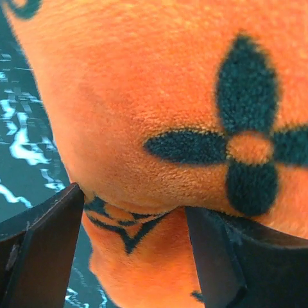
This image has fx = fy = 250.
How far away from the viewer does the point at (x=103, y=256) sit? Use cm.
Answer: 15.4 centimeters.
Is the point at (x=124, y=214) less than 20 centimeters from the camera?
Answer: Yep.
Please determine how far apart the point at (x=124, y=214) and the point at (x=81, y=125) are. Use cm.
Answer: 5.2 centimeters.
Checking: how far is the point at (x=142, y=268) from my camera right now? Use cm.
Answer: 14.7 centimeters.
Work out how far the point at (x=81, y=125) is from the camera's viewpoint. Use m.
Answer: 0.112 meters.
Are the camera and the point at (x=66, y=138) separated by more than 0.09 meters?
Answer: Yep.
